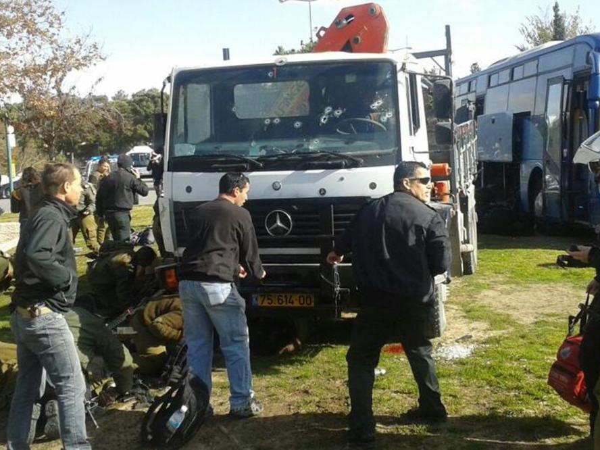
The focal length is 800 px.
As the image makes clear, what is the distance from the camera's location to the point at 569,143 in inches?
561

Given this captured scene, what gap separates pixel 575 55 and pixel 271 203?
9.23 metres

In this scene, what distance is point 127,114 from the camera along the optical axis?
49479 mm

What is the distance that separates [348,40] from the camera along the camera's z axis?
8.92 m

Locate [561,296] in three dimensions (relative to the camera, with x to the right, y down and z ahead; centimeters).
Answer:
(318, 86, 972)

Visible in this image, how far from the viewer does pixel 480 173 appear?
730 inches

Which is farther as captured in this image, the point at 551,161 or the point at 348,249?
the point at 551,161

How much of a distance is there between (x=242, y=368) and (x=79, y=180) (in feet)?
6.09

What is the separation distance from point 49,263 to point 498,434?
10.1ft

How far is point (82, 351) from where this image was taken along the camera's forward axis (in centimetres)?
611

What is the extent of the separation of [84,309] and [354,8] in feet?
15.5

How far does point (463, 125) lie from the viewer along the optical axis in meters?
11.6

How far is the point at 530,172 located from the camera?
16578 millimetres

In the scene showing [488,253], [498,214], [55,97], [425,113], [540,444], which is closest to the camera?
[540,444]

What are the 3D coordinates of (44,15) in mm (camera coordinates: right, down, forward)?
(-7095, -5821, 22330)

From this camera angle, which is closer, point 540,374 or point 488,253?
point 540,374

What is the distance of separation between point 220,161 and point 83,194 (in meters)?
6.86

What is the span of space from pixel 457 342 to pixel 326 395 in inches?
77.9

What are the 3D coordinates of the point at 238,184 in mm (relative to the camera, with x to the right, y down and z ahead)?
(-462, -306, 6011)

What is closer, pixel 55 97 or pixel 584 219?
pixel 584 219

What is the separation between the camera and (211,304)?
225 inches

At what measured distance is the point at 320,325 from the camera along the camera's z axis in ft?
28.9

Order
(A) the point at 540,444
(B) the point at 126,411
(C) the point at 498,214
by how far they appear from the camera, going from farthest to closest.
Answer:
1. (C) the point at 498,214
2. (B) the point at 126,411
3. (A) the point at 540,444
